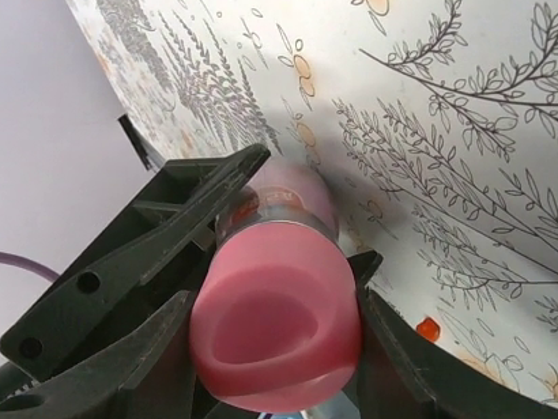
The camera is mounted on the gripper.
**Question:** Determine whether pixel (539, 114) is positioned farther from the camera than pixel (64, 14). (yes/no)
**Answer:** No.

**Question:** If you stretched a string from pixel (506, 139) straight to pixel (248, 391), how long would it be? Roughly is fine.
**Answer:** Around 83 mm.

**Question:** Camera distance of pixel (163, 338)? Roughly is fine.
**Answer:** Around 103 mm.

